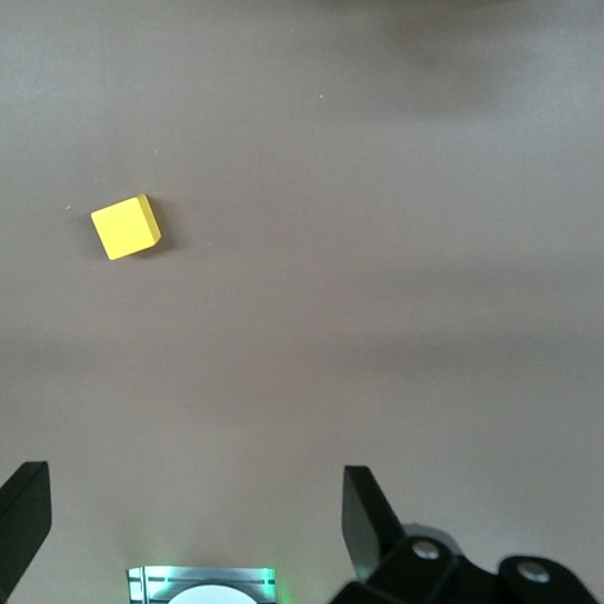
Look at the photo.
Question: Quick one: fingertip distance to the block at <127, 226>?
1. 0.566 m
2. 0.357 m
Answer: 2. 0.357 m

